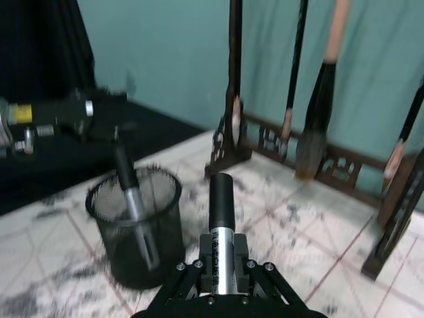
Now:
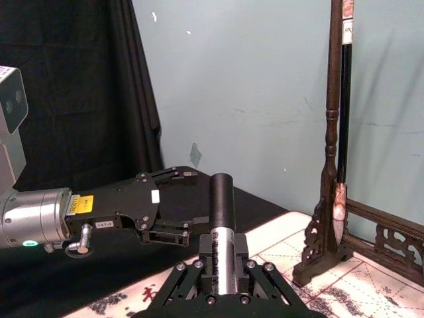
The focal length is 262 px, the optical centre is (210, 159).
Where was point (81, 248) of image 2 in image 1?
[27, 149]
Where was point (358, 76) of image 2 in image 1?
[262, 11]
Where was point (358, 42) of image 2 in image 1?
out of view
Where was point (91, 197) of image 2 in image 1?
[30, 106]
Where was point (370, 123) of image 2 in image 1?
[269, 53]
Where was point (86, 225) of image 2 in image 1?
[28, 128]
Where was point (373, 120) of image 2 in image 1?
[270, 50]
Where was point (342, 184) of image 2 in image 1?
[237, 97]
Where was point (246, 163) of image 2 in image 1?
[177, 91]
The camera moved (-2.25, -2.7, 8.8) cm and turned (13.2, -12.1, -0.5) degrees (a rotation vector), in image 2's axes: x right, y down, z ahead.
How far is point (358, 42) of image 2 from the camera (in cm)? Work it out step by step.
In image 1: out of view, so can't triangulate
Depth by eye: about 33.7 cm
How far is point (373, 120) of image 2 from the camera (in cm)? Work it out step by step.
In image 1: (270, 50)
Lens distortion: small
Corrected for the turn = (270, 50) rotated by (-13.2, 12.1, 0.5) degrees = (327, 111)
Parallax in x = 327 - 373 = -46 px
Pixels from centre = 327 - 210 = 117 px
Depth = (focal length * move right - pixels from centre * move ahead) / parallax = (262 * (-2.25) - 117 * 8.8) / (-46) = (-589.5 - 1029.6) / (-46) = -1619.1 / (-46) = 35.2 cm
